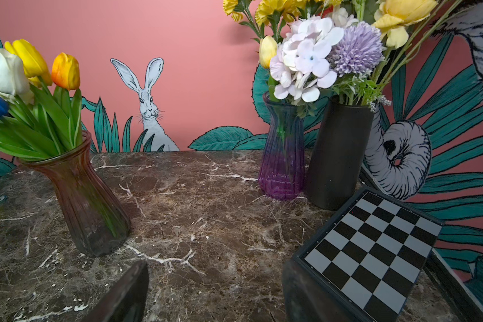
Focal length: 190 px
is the lilac pompom bloom down or up from the black-and-white chequered board located at (369, 255) in the frame
A: down B: up
B

Should the matte black vase be slid right or left to be centred horizontally, assuming the camera doesn't move?
A: right B: left
B

To reach the matte black vase in this image, which way should the black-and-white chequered board located at (369, 255) go vertically?
A: up B: down
A

